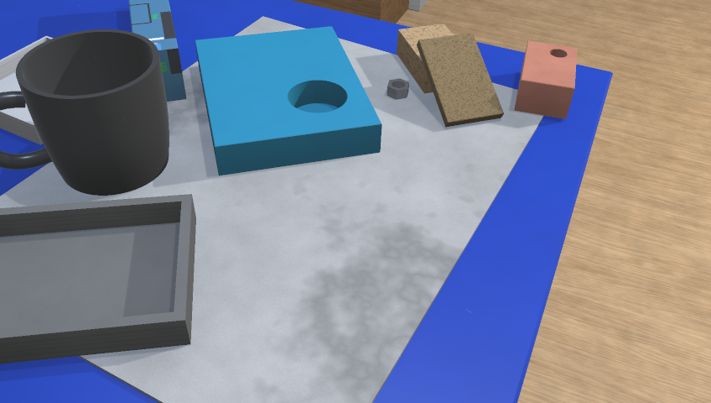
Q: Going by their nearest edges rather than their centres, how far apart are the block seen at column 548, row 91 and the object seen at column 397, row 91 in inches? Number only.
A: 3
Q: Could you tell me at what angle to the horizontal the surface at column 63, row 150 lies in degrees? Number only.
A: 86
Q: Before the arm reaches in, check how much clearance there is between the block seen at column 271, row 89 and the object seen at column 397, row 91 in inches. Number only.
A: 1
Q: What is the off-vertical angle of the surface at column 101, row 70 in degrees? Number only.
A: 2
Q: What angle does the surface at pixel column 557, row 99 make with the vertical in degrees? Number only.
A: 0
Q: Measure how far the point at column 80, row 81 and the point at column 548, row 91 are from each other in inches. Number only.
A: 13
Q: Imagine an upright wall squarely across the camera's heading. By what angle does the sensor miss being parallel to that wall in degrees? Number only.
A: 42
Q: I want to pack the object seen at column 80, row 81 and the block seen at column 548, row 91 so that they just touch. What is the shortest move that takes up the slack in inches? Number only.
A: 10
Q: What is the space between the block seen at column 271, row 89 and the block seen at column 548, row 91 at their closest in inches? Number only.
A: 5
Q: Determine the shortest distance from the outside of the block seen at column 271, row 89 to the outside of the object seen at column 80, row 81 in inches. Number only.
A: 1
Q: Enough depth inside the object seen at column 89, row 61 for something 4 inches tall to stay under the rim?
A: nope
